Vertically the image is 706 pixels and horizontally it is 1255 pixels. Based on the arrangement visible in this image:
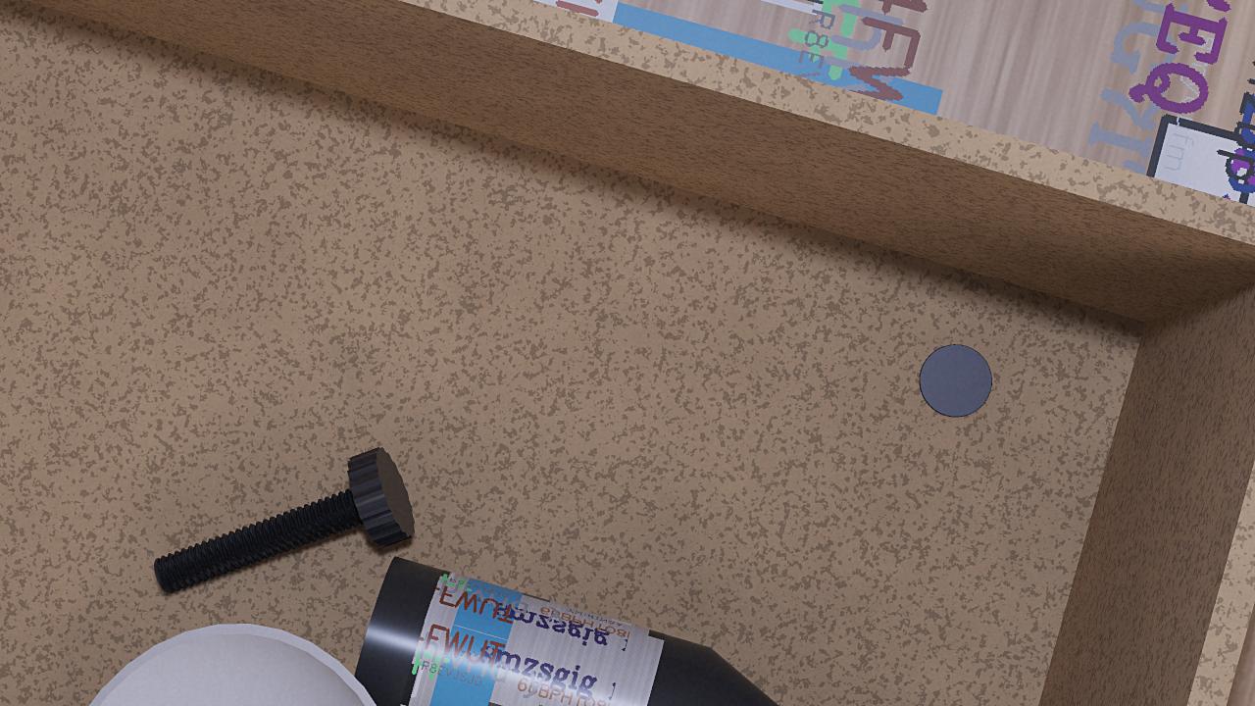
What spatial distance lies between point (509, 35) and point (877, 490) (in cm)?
25.8

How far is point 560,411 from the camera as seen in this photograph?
2.957 ft

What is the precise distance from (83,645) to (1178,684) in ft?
1.170

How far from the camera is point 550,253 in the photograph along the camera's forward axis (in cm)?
90.4

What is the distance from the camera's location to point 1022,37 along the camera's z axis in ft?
2.988

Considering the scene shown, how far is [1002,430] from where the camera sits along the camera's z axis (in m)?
0.901

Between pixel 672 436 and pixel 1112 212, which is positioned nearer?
pixel 1112 212

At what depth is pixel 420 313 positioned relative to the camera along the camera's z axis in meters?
0.903

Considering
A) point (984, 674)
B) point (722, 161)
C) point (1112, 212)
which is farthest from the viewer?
point (984, 674)

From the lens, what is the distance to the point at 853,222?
864 millimetres

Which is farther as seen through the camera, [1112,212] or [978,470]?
[978,470]

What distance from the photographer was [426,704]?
84.9 centimetres

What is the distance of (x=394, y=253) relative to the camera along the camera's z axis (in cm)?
90.4

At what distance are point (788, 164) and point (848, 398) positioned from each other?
141mm

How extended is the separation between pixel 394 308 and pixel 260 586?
94 millimetres

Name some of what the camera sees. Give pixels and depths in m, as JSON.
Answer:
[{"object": "bolt", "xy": [301, 526], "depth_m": 0.882}]

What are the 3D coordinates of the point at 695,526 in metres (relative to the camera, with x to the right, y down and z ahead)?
(0.021, 0.053, 0.900)

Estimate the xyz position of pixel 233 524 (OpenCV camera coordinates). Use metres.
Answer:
(-0.120, 0.052, 0.899)
